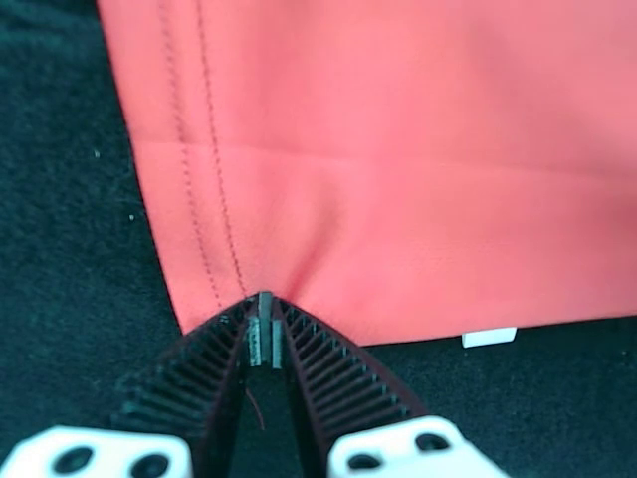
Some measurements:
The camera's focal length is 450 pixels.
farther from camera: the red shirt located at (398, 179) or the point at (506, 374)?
The point at (506, 374), it's more distant.

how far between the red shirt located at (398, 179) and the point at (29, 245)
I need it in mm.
It's about 103 millimeters.

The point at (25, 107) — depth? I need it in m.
Depth: 0.11 meters.

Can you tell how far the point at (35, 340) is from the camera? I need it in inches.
I'd estimate 5 inches.

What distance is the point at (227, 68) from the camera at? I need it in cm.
Close to 11 centimeters.

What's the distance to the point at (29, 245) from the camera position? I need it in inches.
5 inches from the camera.

